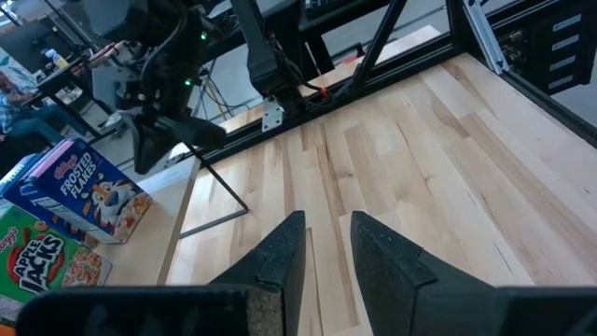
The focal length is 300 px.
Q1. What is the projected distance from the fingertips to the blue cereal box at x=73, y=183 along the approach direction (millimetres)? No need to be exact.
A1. around 214 millimeters

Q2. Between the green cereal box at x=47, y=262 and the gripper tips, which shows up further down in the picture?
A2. the green cereal box at x=47, y=262

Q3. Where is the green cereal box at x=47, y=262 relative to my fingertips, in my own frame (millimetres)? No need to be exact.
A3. left 260 millimeters, down 130 millimeters, forward 148 millimeters

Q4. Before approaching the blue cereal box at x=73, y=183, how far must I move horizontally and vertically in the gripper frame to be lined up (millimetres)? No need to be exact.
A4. left 267 millimeters, down 73 millimeters

